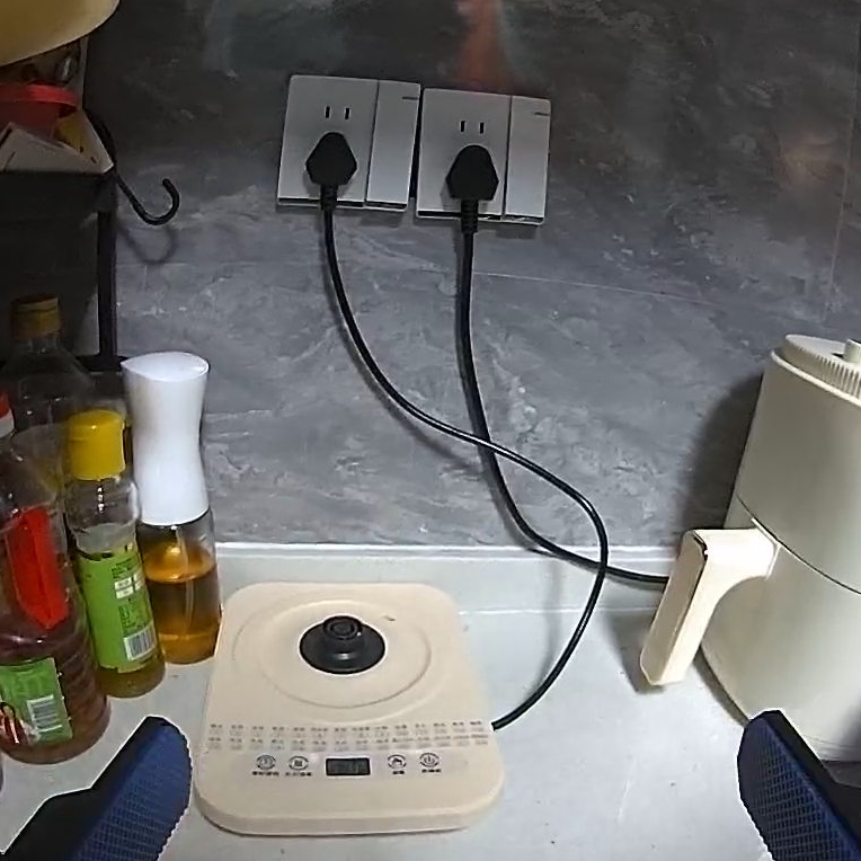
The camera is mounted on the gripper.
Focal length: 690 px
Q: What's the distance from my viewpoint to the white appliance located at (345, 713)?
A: 39.8 centimeters.
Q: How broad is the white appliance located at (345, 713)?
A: 16.8 centimeters.
